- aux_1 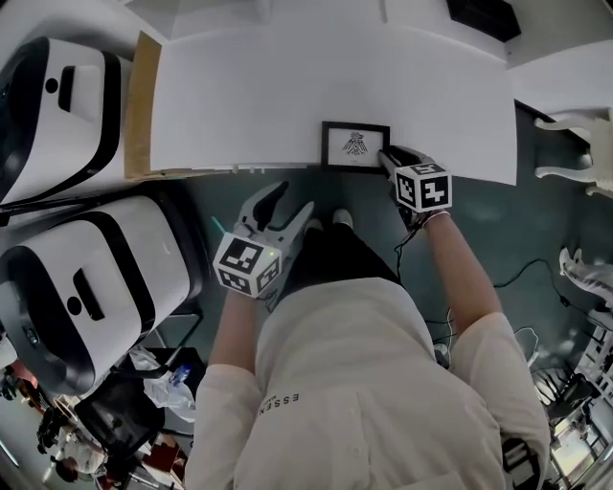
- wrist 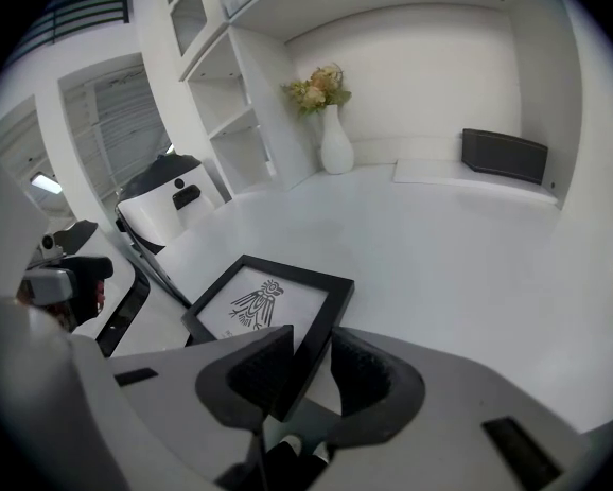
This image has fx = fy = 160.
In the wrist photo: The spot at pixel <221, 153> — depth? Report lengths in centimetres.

51.2

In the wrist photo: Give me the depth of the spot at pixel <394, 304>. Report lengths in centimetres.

12.3

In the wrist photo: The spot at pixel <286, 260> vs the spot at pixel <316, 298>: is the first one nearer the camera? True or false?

False.

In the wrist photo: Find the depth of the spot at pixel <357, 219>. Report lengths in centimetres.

24.1

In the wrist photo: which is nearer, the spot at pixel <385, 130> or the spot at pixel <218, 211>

spot at pixel <385, 130>

